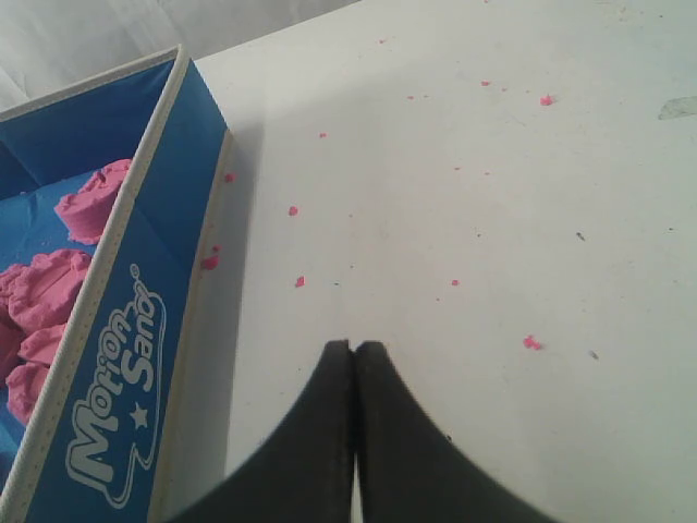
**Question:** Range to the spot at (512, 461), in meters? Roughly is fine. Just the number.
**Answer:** 0.22

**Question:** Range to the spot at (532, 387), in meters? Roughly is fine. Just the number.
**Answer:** 0.24

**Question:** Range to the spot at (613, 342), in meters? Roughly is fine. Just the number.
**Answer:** 0.25

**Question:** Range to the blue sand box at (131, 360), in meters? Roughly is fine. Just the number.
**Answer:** 0.26

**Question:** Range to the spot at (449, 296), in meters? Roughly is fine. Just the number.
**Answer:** 0.29

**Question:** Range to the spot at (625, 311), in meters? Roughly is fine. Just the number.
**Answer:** 0.26

